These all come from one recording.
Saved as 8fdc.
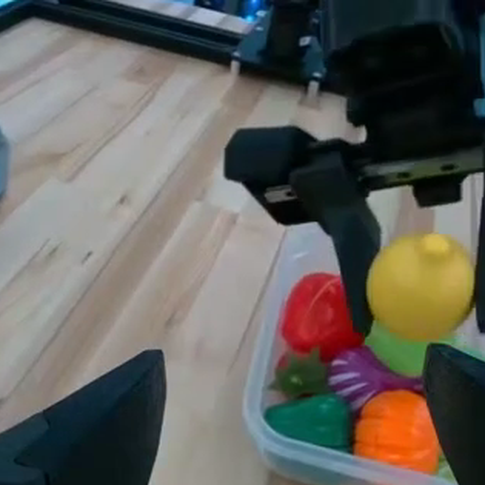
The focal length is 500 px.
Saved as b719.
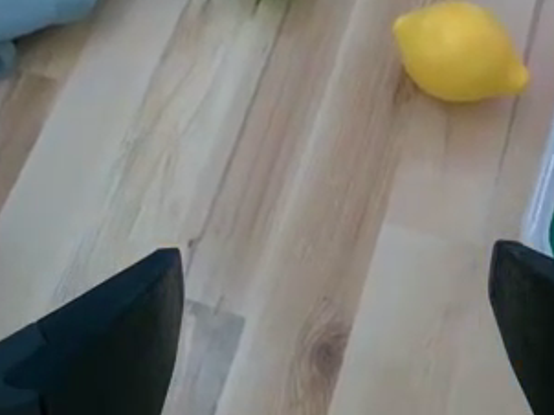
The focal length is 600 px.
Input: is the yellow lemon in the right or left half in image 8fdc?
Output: right
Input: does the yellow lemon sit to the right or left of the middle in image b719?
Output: right
